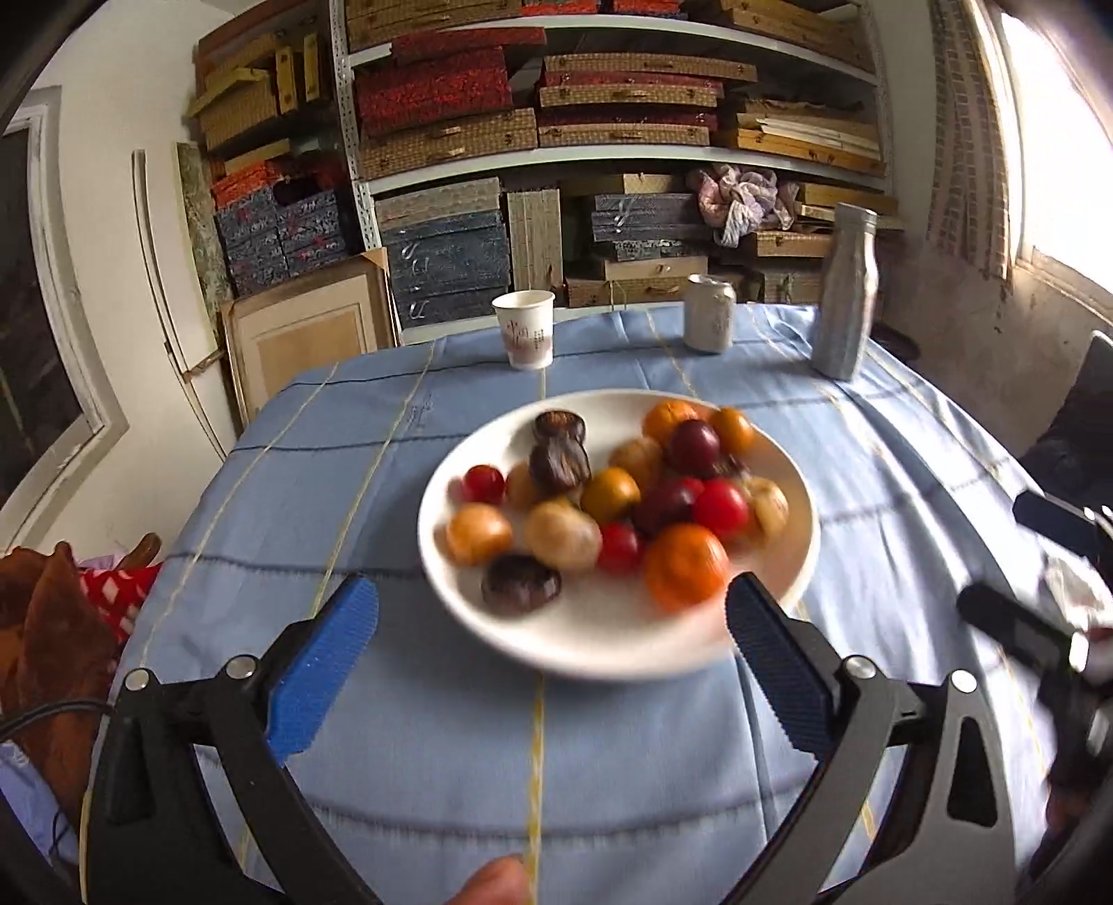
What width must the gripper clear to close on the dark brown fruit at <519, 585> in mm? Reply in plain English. Side to side, the width of the dark brown fruit at <519, 585> is about 42 mm.
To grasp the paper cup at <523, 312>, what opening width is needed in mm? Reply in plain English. A gripper closing on the paper cup at <523, 312> needs an opening of about 60 mm.
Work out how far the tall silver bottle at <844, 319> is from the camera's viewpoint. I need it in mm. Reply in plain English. The depth at the tall silver bottle at <844, 319> is 386 mm.
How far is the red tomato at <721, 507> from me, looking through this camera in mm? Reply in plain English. The red tomato at <721, 507> appears at a camera distance of 216 mm.
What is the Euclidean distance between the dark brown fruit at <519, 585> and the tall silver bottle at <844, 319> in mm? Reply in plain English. The segment joining the dark brown fruit at <519, 585> and the tall silver bottle at <844, 319> has a length of 451 mm.
